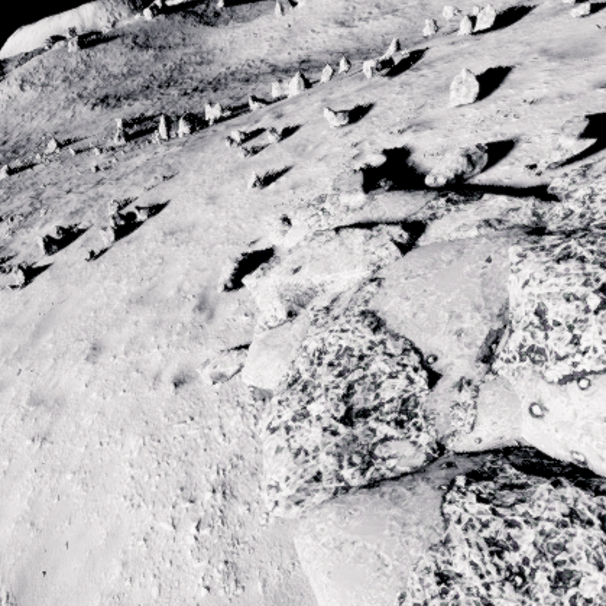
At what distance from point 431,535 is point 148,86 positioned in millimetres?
80321

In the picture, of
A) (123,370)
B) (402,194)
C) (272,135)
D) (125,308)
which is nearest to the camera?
(402,194)

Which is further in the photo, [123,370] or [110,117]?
[110,117]

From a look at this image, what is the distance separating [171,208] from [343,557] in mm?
9089

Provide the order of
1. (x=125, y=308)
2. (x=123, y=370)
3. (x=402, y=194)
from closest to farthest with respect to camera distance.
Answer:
(x=402, y=194) → (x=123, y=370) → (x=125, y=308)

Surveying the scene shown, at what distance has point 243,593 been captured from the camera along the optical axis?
308 centimetres

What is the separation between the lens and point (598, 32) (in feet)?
23.4

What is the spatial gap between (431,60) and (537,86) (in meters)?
3.88

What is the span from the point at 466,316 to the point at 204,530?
107 inches

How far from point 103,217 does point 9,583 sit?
1032 centimetres

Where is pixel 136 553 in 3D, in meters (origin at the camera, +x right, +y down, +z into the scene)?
(-1.47, 2.20, 3.73)

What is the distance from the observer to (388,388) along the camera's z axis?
3.47m

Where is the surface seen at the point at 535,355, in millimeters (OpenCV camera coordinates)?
(1572, 376, 3234)

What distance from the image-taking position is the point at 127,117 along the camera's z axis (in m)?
53.0

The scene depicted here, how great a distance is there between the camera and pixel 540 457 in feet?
9.40

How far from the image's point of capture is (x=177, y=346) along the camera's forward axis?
19.1 ft

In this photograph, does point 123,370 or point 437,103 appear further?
point 437,103

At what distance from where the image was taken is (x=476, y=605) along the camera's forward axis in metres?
2.25

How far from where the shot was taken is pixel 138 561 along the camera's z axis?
3.66 metres

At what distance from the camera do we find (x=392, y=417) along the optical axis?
132 inches

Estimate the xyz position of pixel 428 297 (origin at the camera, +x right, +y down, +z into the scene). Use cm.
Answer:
(101, -2, 387)

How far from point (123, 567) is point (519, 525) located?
320 centimetres

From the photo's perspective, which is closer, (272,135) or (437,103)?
(437,103)
